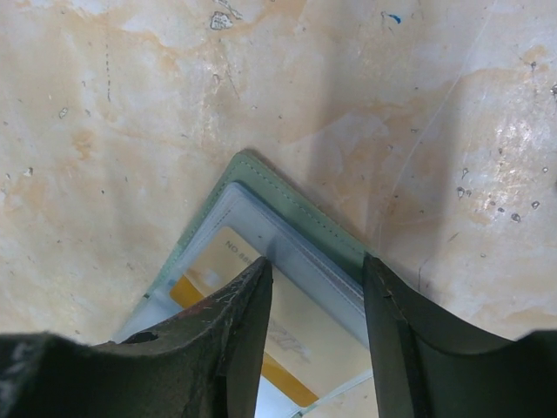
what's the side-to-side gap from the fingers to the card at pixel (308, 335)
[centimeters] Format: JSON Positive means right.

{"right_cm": -0.5}

